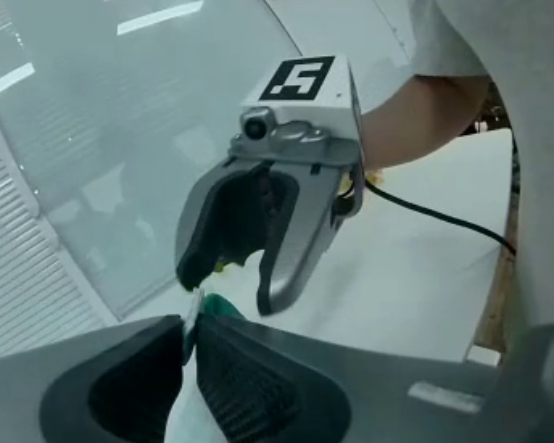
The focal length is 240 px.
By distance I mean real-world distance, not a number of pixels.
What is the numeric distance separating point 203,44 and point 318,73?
73.6 cm

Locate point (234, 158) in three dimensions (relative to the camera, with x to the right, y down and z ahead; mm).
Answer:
(-33, -51, 191)

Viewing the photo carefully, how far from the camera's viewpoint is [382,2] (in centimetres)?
143.6

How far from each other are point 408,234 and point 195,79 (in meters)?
0.698

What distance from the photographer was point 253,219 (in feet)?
0.608

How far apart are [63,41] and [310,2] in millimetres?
1133

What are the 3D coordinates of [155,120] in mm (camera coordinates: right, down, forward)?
(-332, -292, 590)

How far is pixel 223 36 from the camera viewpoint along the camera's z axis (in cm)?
70.8

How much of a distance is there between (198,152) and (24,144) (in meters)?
0.502

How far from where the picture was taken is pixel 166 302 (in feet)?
1.865

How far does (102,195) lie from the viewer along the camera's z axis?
517 millimetres

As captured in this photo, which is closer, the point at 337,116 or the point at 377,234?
the point at 337,116

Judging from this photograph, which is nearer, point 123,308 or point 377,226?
point 377,226

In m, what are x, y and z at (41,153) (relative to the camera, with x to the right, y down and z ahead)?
(-0.589, -0.169, 0.409)

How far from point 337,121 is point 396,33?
1.972 meters

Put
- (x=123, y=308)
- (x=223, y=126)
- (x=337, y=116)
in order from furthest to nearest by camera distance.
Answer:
(x=223, y=126)
(x=123, y=308)
(x=337, y=116)

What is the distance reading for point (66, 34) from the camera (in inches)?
15.89

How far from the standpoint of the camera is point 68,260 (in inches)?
18.33

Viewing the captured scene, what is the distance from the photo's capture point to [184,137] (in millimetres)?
645

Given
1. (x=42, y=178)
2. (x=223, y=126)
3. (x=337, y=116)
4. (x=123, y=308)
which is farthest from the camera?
(x=223, y=126)

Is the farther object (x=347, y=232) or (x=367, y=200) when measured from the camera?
(x=367, y=200)

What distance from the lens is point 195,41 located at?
2.130 feet

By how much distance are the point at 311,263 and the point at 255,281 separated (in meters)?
0.399
